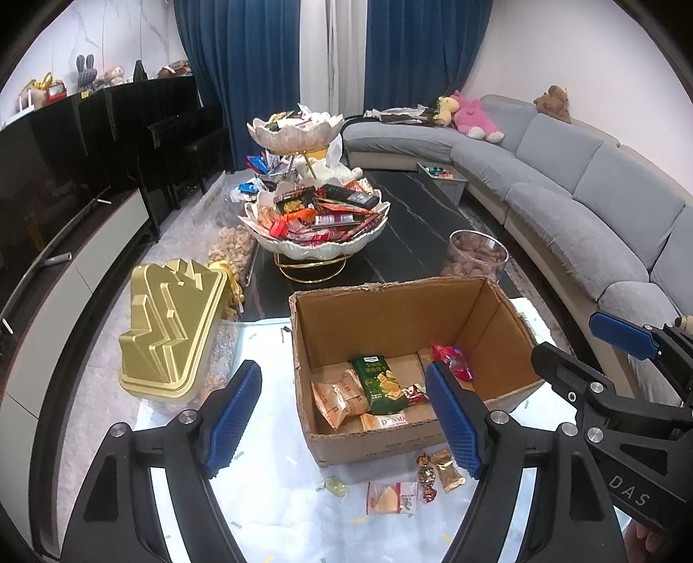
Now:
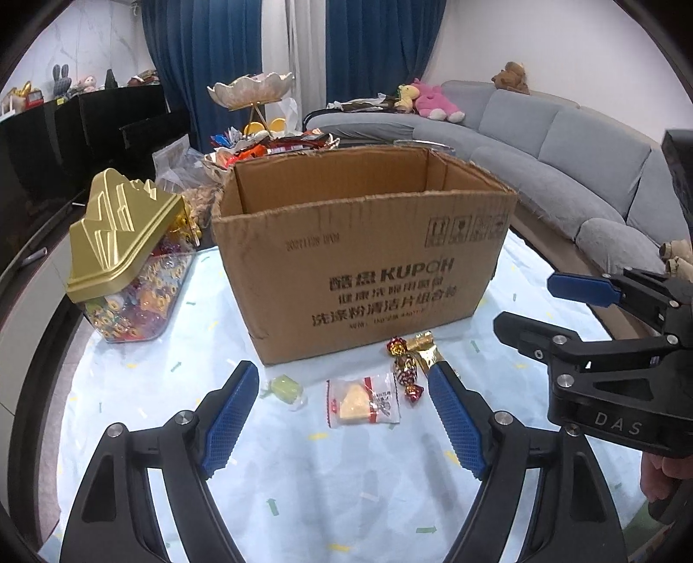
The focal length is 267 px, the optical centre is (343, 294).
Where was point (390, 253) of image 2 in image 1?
[435, 432]
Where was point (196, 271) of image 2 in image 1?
[244, 348]
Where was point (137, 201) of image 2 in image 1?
[184, 298]
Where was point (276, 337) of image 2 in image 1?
[336, 461]
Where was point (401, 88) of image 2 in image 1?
[441, 99]
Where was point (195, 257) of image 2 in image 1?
[241, 331]
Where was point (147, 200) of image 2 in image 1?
[193, 292]
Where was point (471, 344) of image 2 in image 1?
hidden
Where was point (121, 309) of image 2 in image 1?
[184, 407]
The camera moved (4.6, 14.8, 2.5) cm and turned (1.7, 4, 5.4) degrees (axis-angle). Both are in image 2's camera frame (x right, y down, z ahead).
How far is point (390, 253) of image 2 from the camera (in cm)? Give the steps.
Match in image 1: (435, 432)
Lens distortion: too large to triangulate
Depth ≈ 17.9 cm
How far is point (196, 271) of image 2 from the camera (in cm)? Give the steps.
Match in image 1: (244, 348)
Lens distortion: too large to triangulate
Depth ≈ 34.6 cm
